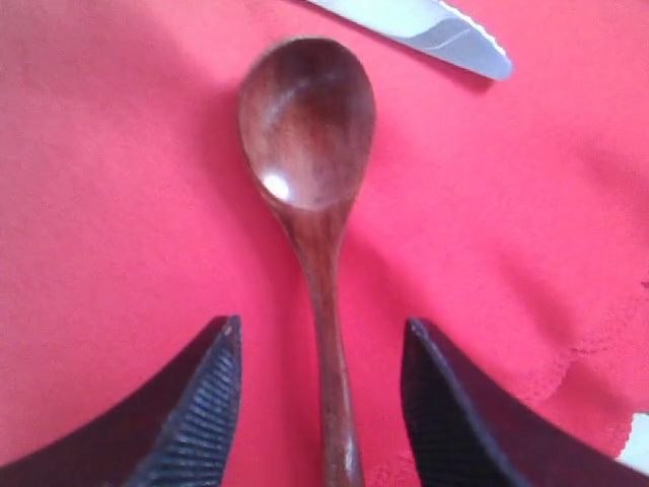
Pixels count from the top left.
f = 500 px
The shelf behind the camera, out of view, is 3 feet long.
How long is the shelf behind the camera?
The shelf behind the camera is 3 feet long.
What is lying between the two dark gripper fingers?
The handle of the wooden spoon
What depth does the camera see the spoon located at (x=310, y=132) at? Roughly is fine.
~149mm
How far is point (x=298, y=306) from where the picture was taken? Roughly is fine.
~168mm
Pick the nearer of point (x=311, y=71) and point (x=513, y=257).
Point (x=311, y=71)
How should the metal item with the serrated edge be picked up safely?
By its handle, away from the serrated edge
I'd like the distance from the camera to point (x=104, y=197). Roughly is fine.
~151mm
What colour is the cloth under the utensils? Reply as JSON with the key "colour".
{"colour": "red"}
